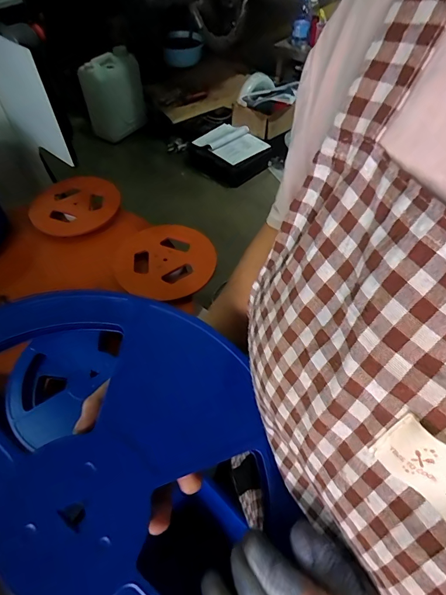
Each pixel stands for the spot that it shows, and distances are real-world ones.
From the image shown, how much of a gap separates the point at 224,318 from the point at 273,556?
0.19m

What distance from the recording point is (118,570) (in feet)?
0.76

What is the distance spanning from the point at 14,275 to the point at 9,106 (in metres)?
0.58

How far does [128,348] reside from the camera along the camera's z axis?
0.30m

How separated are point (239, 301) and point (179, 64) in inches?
88.23

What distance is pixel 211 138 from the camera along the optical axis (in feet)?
6.32

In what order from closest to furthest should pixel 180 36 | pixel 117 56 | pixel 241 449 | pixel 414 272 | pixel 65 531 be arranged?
pixel 414 272, pixel 65 531, pixel 241 449, pixel 117 56, pixel 180 36

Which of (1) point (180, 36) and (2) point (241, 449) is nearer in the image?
(2) point (241, 449)

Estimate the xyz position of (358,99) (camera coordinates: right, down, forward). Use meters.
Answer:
(0.064, -0.094, 0.173)

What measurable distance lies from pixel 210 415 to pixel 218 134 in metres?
1.91

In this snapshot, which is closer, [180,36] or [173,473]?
[173,473]

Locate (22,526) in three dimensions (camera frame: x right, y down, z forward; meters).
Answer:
(-0.129, 0.147, 0.230)

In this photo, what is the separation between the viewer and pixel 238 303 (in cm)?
36.1

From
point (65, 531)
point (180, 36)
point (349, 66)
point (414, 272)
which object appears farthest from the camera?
point (180, 36)

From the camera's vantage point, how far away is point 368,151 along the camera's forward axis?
0.17 m

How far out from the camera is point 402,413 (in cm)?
15.1

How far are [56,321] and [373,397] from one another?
23.9 cm

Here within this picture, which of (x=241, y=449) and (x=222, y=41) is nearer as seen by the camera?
(x=241, y=449)

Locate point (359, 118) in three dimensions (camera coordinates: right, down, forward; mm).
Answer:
(66, -87, 177)

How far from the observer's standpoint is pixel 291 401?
20.1 centimetres

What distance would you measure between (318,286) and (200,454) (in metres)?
0.16

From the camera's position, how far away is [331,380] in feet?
0.57

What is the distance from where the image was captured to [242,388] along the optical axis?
11.49 inches
